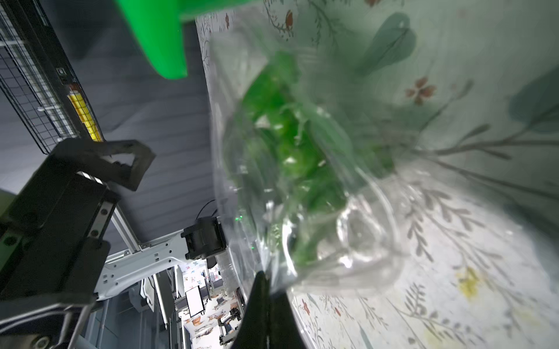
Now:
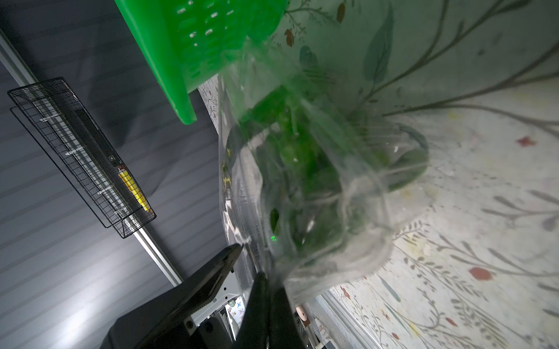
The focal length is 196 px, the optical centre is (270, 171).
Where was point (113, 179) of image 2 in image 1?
[61, 97]
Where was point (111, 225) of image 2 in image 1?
[50, 153]
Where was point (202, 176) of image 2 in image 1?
[177, 128]
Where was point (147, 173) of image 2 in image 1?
[109, 104]
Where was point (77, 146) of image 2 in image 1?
[14, 37]
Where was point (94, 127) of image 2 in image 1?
[39, 20]
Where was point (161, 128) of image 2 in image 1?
[138, 54]
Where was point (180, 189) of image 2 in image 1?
[148, 135]
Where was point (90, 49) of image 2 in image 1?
out of view
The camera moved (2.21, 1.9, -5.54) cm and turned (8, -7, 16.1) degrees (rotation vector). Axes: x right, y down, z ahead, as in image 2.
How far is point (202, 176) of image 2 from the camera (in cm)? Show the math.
In image 1: (177, 128)
Lens distortion: small
Without the rotation = (177, 128) rotated by (-8, 7, -16.1) degrees = (202, 179)
Parallax in y = 179 - 176 = 3 px, too small to triangulate
Estimated depth ≈ 71.4 cm
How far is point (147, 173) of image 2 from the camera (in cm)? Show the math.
In image 1: (109, 104)
Lens distortion: small
Without the rotation = (109, 104) rotated by (-8, 7, -16.1) degrees = (141, 176)
Parallax in x = 141 - 147 = -6 px, too small to triangulate
Estimated depth ≈ 63.8 cm
